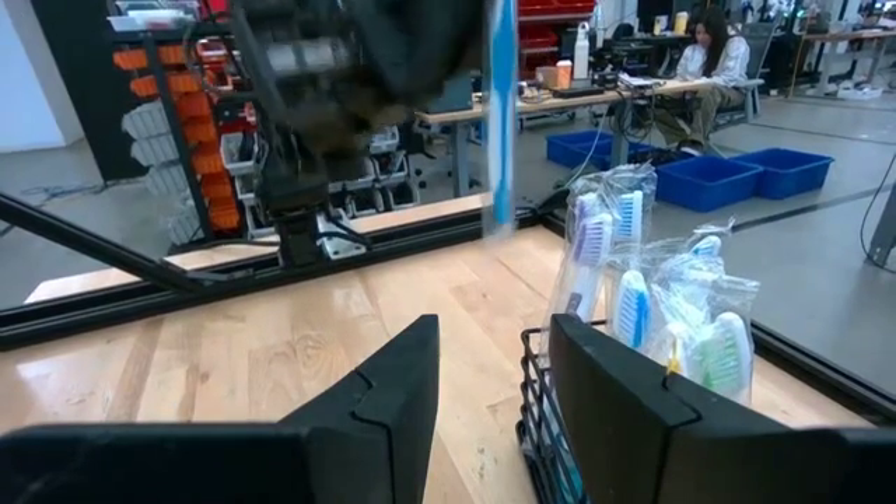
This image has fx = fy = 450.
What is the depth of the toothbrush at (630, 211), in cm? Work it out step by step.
Physical size ≈ 2.8 cm
Edge pixels: (627, 240), (632, 193)
Size in pixels = √((632 - 627)² + (240 - 193)²) = 47 px
Depth = focal length × physical size / size in pixels = 450 × 2.8 / 47 = 26.8 cm
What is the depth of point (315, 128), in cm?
25.0
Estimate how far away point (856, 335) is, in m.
1.680
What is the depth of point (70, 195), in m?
3.641
